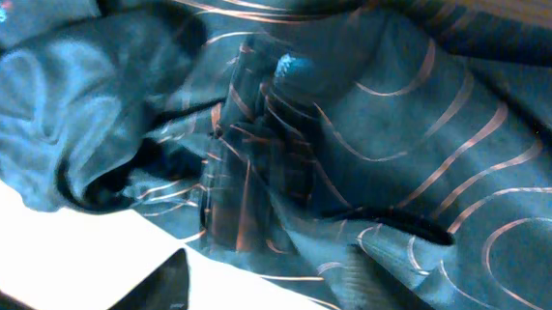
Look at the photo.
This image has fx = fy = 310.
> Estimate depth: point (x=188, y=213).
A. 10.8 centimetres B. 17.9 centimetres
B. 17.9 centimetres
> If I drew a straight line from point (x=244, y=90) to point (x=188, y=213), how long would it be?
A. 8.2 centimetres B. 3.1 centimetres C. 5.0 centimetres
A. 8.2 centimetres
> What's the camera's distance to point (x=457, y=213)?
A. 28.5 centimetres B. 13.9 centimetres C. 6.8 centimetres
B. 13.9 centimetres
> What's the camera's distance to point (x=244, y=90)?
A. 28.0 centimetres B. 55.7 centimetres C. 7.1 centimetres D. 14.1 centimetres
D. 14.1 centimetres
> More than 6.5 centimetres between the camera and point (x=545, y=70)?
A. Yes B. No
A. Yes
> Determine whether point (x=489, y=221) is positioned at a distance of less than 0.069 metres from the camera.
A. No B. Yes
A. No
